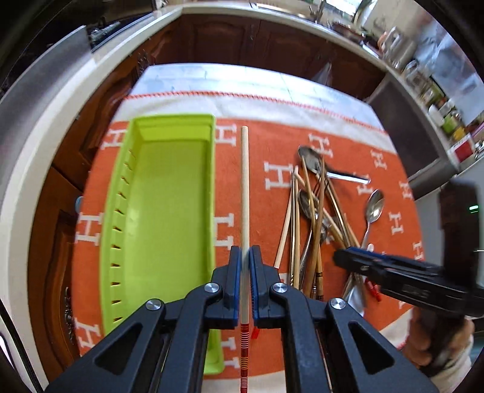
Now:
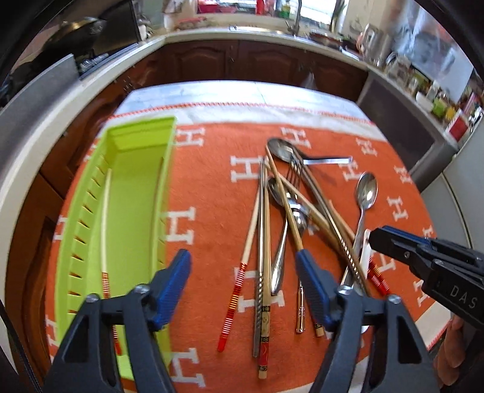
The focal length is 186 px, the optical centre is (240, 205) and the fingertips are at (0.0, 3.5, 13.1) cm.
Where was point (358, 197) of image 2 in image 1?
[367, 213]
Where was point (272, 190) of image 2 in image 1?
[302, 203]
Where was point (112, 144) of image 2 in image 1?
[138, 134]
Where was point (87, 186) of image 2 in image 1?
[117, 187]
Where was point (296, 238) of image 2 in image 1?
[317, 247]
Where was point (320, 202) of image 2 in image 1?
[337, 215]
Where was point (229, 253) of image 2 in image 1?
[264, 258]
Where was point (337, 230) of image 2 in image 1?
[348, 241]
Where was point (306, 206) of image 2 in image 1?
[327, 219]
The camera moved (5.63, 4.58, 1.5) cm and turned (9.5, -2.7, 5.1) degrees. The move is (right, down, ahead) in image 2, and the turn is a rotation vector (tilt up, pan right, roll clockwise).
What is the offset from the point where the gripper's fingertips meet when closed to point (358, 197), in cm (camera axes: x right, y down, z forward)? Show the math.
In image 1: (367, 213)
Lens distortion: large, but it mostly cancels out here
Without the rotation = (367, 213) rotated by (-9.5, 2.7, -5.1) degrees = (384, 233)
Disparity in y = 233 - 197 = 36 px
Pixels from centre = 233 - 205 = 28 px
Depth = (focal length · move down - pixels from centre · move ahead) / disparity = (186 · 4.58 - 28 · 1.5) / 36 = (851.88 - 42) / 36 = 809.88 / 36 = 22.5 cm
Right of the camera ≈ 16.7 cm
Down from the camera ≈ -1.1 cm
From the fingertips = (right, down, depth) - fingertips = (16.7, -1.1, 22.5) - (0.0, 3.5, 13.1) = (16.7, -4.6, 9.4) cm
If I closed now, would that point be between the fingertips? no
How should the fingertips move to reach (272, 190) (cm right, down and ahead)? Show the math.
In image 1: (302, 203)
Lens distortion: too large to triangulate
Depth by eye ≈ 21.7 cm
Right of the camera = (x - centre x) · depth / focal length = (272 - 240) · 21.7 / 186 = 3.7 cm
Down from the camera = (y - centre y) · depth / focal length = (190 - 205) · 21.7 / 186 = -1.8 cm
From the fingertips = (right, down, depth) - fingertips = (3.7, -1.8, 21.7) - (0.0, 3.5, 13.1) = (3.7, -5.3, 8.6) cm
If I closed now, would that point be between the fingertips? no
